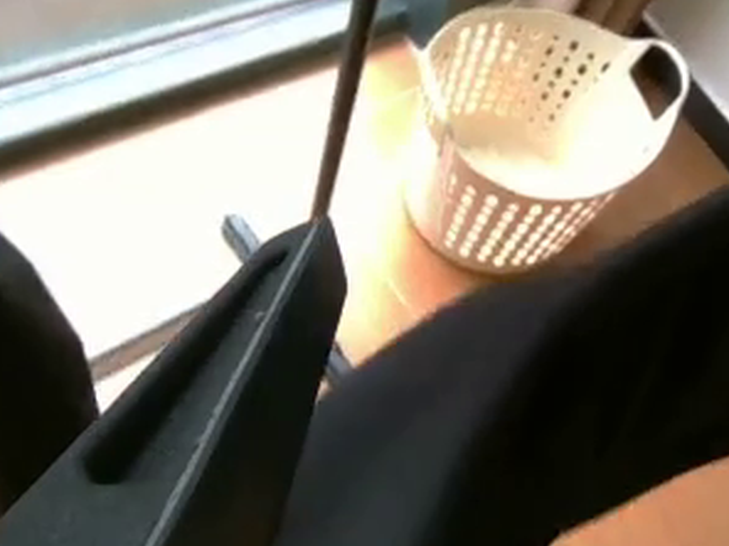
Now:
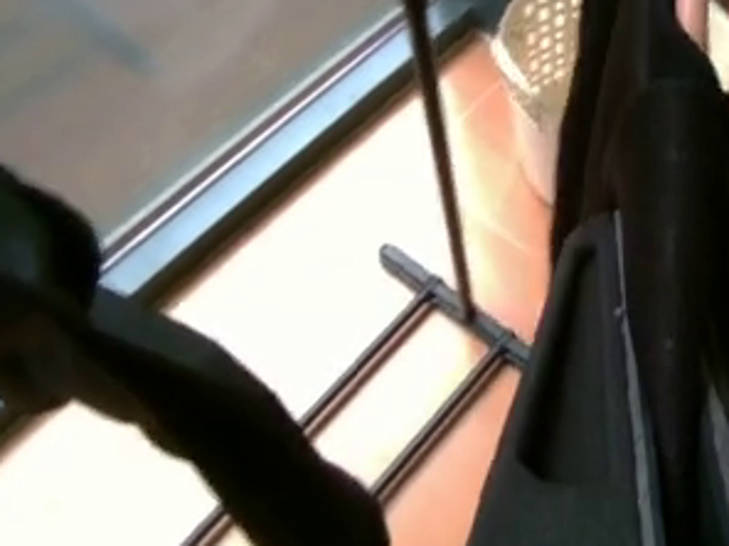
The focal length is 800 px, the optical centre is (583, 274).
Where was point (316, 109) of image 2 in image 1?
[208, 49]
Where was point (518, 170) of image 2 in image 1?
[400, 186]
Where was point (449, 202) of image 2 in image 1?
[324, 193]
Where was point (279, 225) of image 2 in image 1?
[123, 152]
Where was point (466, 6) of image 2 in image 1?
[402, 7]
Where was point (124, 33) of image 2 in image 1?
out of view
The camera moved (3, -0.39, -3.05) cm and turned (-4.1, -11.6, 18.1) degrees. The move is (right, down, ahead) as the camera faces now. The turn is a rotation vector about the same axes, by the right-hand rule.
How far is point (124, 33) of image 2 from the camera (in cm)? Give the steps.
Same point in image 1: out of view, so can't triangulate
Depth ~ 116.3 cm
